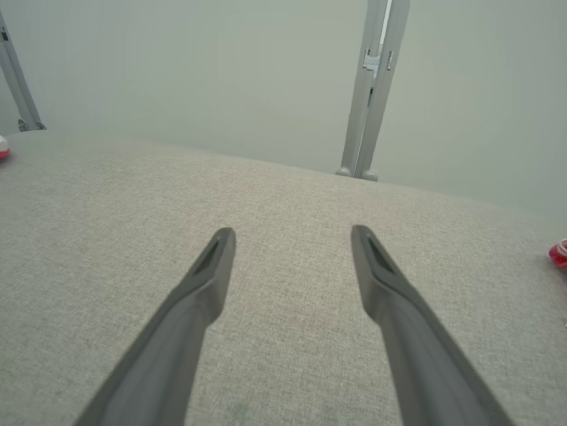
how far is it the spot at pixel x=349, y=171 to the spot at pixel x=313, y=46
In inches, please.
distance from the spot at pixel x=349, y=171 to the spot at pixel x=313, y=46 is roughly 11.4 inches

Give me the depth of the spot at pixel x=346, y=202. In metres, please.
From the lens, the spot at pixel x=346, y=202 is about 0.339 metres away.

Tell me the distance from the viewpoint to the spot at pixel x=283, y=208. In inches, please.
From the lens, the spot at pixel x=283, y=208 is about 12.3 inches away.

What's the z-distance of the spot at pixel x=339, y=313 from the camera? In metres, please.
The spot at pixel x=339, y=313 has a depth from the camera of 0.207 metres.

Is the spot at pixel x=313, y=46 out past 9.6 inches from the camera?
Yes.

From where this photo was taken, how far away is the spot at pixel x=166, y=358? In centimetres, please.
The z-distance from the camera to the spot at pixel x=166, y=358 is 6.1 centimetres.

